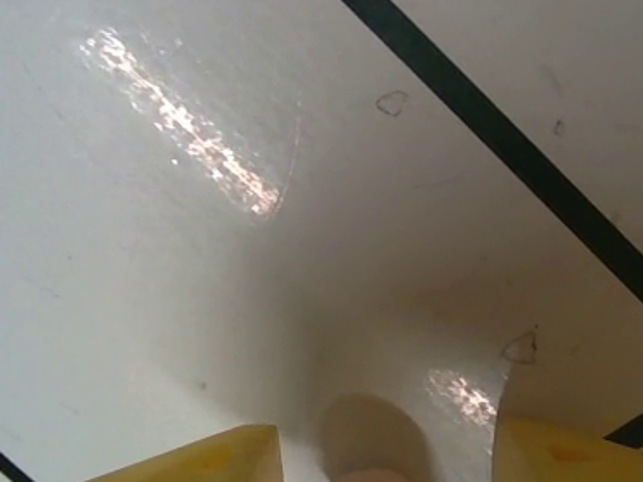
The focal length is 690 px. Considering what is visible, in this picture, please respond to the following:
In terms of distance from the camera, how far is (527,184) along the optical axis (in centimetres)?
7.7

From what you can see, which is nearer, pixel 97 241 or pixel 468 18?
pixel 468 18

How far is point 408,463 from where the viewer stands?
98 mm

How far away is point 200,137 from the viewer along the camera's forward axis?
0.087 metres

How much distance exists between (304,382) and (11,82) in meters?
0.056

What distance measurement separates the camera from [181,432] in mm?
108

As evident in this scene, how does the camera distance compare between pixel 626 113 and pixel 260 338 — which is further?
pixel 260 338

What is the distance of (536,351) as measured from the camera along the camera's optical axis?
85mm

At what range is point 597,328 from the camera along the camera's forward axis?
0.082 meters

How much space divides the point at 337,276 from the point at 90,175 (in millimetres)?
36

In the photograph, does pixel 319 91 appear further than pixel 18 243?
No

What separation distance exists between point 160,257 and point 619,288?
60 millimetres

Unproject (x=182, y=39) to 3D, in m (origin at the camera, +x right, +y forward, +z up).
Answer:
(-0.017, 0.083, 0.024)

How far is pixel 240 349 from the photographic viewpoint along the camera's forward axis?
0.098 metres

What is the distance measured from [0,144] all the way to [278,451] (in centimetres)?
5.6

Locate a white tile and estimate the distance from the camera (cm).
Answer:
[165,9], 8.2 cm

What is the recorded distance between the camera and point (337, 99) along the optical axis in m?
0.080

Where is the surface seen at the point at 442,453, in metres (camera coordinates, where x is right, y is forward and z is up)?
(0.017, 0.095, -0.029)
